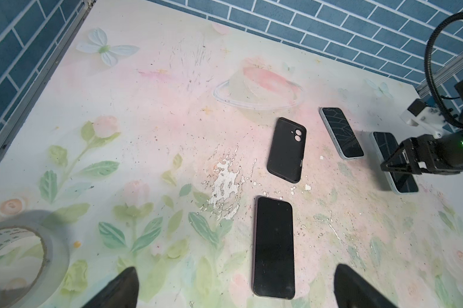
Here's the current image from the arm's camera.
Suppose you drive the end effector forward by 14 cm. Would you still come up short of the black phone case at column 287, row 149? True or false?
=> true
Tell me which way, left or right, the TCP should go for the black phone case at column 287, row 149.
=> Going by the photo, right.
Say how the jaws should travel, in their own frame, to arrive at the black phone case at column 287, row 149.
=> The gripper should go 12.2 cm to the right, 9.5 cm down and 34.7 cm forward.
